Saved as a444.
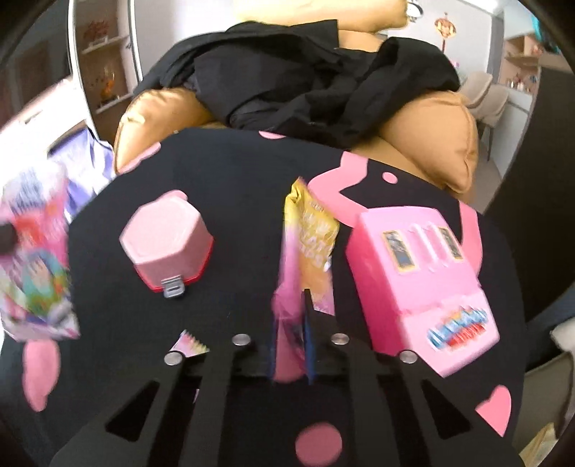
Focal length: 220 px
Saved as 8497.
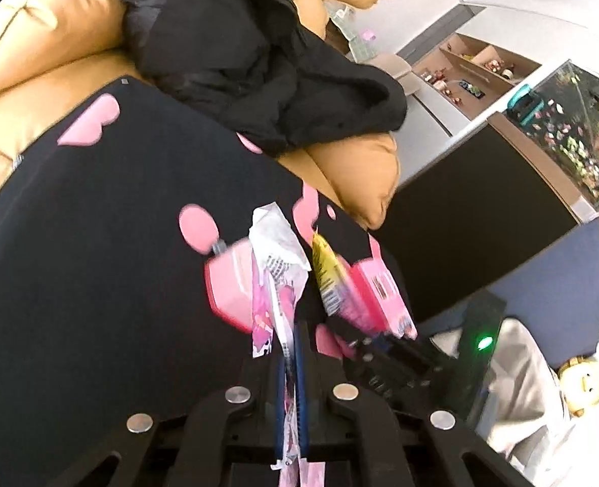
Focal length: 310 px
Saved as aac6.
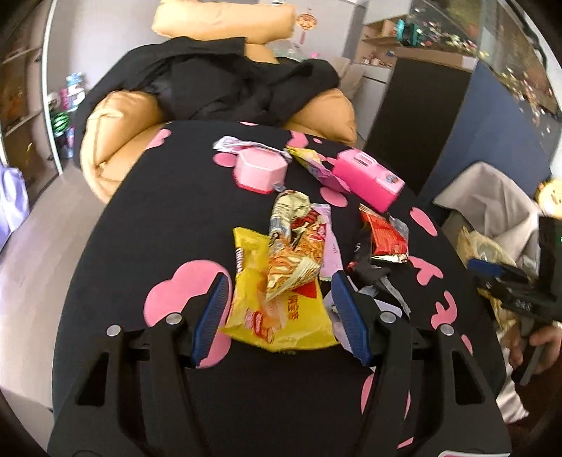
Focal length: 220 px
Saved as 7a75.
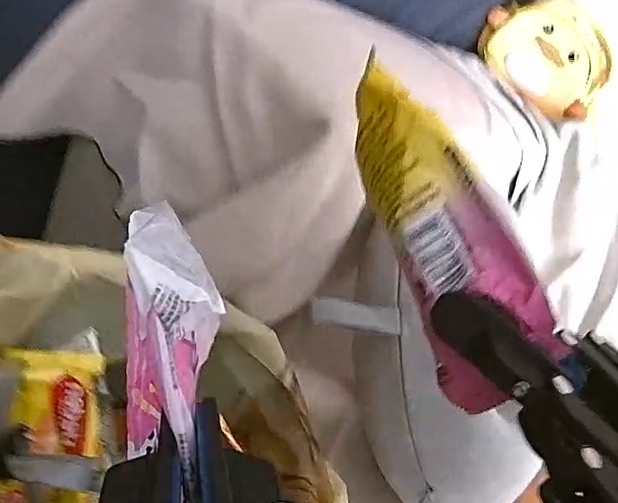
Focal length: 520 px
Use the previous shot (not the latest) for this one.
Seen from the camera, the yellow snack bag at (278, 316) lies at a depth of 14.1 cm.
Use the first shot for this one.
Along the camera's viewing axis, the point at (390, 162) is 31.2 cm out.
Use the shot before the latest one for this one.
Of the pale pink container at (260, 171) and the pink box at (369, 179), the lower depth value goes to the pale pink container.
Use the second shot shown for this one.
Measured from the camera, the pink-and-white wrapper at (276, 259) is 12.2 cm away.
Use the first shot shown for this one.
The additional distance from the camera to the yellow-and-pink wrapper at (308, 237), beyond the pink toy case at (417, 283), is 5.0 cm.
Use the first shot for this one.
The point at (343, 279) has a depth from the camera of 15.6 cm.
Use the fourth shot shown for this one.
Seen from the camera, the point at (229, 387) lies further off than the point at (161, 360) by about 21.3 cm.
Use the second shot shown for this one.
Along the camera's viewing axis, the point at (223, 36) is 33.6 cm out.
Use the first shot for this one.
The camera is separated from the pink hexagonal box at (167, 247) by 12.6 cm.
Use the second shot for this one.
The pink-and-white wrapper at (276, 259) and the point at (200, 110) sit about 32.1 cm from each other.
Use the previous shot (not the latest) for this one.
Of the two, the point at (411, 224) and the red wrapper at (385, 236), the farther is the point at (411, 224).
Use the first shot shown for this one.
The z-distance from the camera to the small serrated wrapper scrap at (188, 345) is 11.7 cm.
